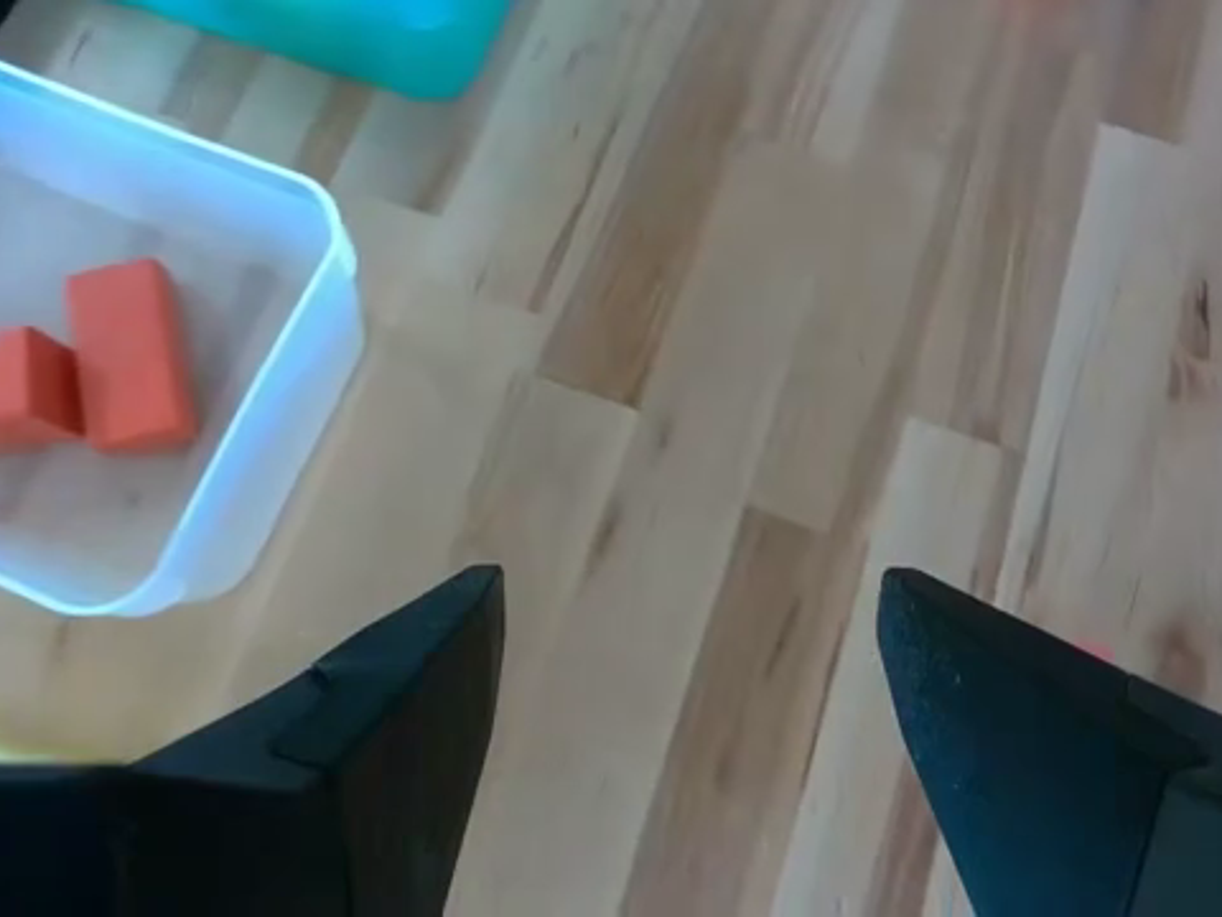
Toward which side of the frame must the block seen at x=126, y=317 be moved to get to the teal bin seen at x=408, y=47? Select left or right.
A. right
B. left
A. right
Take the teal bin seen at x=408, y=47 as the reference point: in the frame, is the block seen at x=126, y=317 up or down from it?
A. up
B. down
B. down
